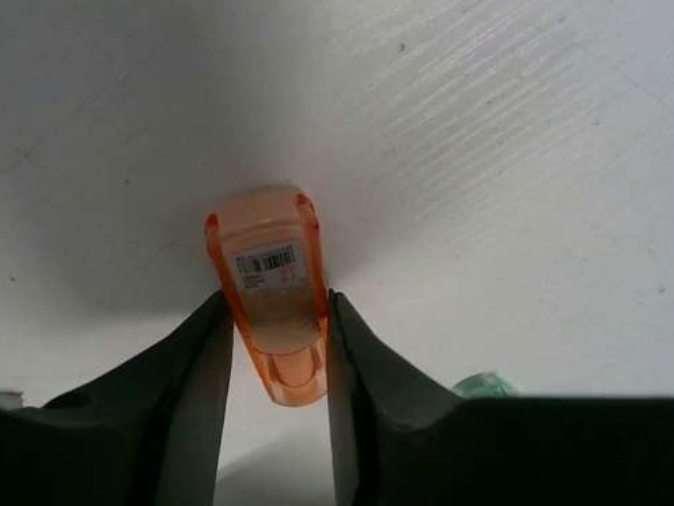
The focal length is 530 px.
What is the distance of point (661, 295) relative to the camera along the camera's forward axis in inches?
7.86

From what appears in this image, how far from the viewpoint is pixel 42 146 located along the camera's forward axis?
103 millimetres

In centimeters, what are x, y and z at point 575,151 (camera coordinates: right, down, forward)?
(6.1, -2.6, 14.0)

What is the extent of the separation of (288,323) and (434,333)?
0.209 ft

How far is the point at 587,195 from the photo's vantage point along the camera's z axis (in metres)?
0.15

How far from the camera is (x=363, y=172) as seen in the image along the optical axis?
0.419 ft

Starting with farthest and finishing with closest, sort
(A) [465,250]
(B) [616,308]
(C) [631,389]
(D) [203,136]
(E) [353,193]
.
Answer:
(C) [631,389], (B) [616,308], (A) [465,250], (E) [353,193], (D) [203,136]

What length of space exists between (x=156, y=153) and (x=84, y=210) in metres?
0.02

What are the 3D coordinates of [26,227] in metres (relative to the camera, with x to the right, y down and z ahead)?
(-0.070, -0.006, 0.115)

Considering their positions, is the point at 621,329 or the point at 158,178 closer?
the point at 158,178

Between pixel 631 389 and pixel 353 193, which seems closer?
pixel 353 193

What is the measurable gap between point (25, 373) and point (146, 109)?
3.73 inches

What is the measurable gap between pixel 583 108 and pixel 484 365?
10.8cm

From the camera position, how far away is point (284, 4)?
9.6 centimetres

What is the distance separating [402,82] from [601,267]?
0.10m

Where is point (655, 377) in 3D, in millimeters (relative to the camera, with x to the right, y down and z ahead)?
(143, 56, 249)

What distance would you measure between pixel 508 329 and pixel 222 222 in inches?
4.63

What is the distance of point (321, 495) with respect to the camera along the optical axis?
260 mm

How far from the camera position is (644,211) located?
6.44 inches

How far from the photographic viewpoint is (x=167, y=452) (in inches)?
2.82

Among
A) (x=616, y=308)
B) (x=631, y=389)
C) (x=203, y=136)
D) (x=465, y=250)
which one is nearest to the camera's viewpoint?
(x=203, y=136)

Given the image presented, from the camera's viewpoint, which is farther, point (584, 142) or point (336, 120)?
point (584, 142)

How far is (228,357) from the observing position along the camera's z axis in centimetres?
13.6
